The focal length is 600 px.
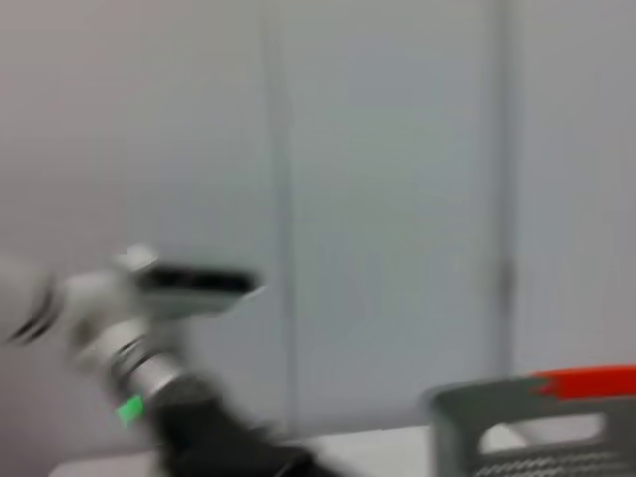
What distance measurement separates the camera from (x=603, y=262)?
0.853 metres

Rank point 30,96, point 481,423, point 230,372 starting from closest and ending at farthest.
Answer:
point 481,423, point 30,96, point 230,372

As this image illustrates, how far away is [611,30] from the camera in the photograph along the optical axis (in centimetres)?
79.1

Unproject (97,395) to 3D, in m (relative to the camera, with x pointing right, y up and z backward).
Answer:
(-0.277, -0.189, -0.742)

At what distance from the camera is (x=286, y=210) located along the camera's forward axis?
2.507 feet

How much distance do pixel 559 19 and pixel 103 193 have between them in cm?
60.5

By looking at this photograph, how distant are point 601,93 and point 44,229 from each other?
0.726 m

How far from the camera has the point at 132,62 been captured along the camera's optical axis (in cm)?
69.4

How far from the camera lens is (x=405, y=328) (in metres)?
0.830

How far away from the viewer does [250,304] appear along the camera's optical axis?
2.535 ft

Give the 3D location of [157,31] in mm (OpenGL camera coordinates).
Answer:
(-191, 240, -694)

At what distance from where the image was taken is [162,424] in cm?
41.5

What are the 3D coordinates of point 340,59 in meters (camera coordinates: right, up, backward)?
(0.020, 0.224, -0.743)

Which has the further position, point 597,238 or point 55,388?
point 597,238

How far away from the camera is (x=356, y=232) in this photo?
79.0 cm

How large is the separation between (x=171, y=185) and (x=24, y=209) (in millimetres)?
164

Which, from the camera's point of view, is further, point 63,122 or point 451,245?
point 451,245

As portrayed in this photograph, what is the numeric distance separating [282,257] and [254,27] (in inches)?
11.09

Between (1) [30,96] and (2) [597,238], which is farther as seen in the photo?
(2) [597,238]

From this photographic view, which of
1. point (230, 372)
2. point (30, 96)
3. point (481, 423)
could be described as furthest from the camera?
point (230, 372)

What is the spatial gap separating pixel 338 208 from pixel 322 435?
0.295 metres

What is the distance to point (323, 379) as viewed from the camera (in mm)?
814

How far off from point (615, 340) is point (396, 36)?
537 mm
